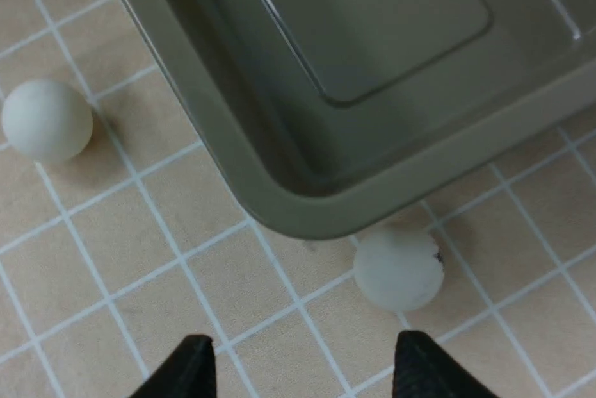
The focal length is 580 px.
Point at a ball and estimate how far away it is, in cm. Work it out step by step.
Location: (46, 110)
Endpoints: (38, 160), (56, 81)
Size in the image = √((56 − 38)² + (160 − 81)²) = 81 px
Actual size ≈ 3.7 cm
Distance = focal length × actual size / size in the image = 580 × 3.7 / 81 = 26.5 cm
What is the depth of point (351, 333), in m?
0.278
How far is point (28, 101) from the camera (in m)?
0.263
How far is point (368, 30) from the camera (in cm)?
30.3
